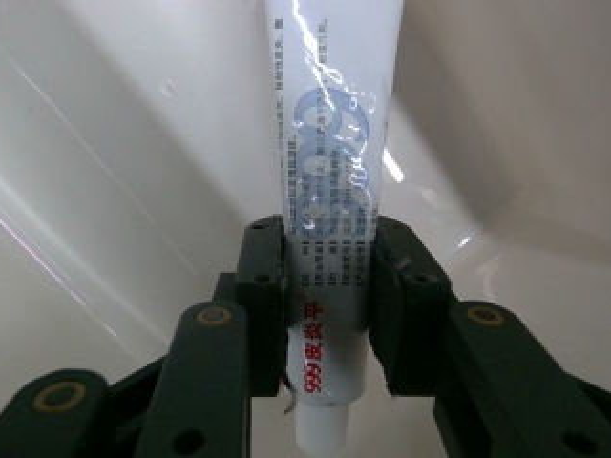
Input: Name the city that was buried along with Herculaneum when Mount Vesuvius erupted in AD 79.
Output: Pompeii was buried along with Herculaneum in that eruption.
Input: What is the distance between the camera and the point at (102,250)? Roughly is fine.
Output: ~0.14 meters
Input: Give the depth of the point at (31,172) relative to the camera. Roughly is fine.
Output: ~0.13 meters
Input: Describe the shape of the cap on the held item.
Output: The cap is a short cylinder with fine ridges around its side.
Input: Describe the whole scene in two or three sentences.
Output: A dark gripper holds a white tube between its two jaws, with the tube's cap pointing toward the bottom of the photo. The tube has red and dark Chinese text and a large pale blue number design on it. Behind it is a smooth, glossy, off-white surface with shadows and bright reflections.
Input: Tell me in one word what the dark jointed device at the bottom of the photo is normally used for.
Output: Gripping
